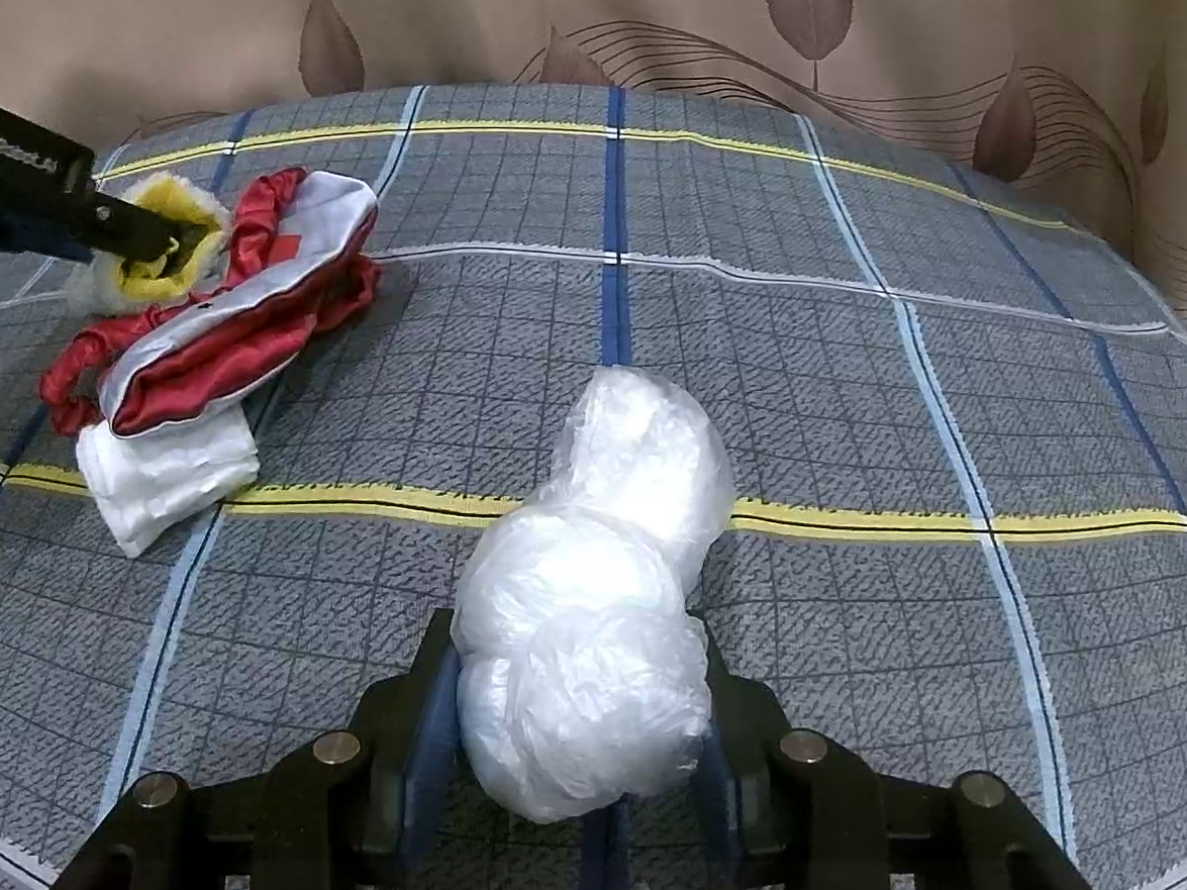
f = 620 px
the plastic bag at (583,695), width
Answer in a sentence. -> The plastic bag at (583,695) is approximately 0.037 metres in width.
